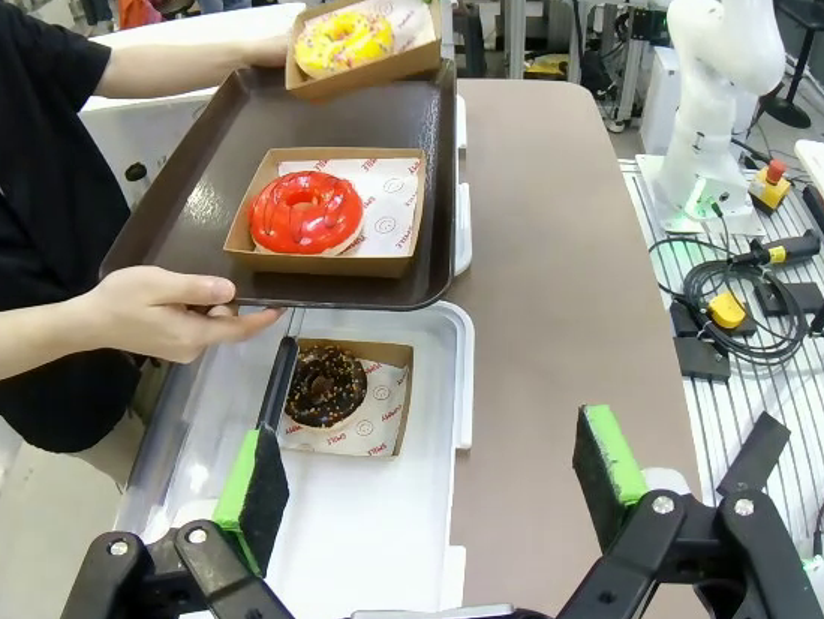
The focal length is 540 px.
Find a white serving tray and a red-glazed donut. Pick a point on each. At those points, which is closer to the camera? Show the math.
White serving tray: at (363, 535), depth: about 45.7 cm
Red-glazed donut: at (307, 213), depth: about 40.0 cm
Compare the depths: 40.0 < 45.7
Closer: red-glazed donut
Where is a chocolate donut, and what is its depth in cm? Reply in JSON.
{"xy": [330, 385], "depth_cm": 54.7}
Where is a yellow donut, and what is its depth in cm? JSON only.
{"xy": [346, 41], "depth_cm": 46.5}
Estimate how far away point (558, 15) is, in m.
2.617
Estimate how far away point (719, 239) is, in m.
0.865
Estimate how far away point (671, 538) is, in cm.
7.9
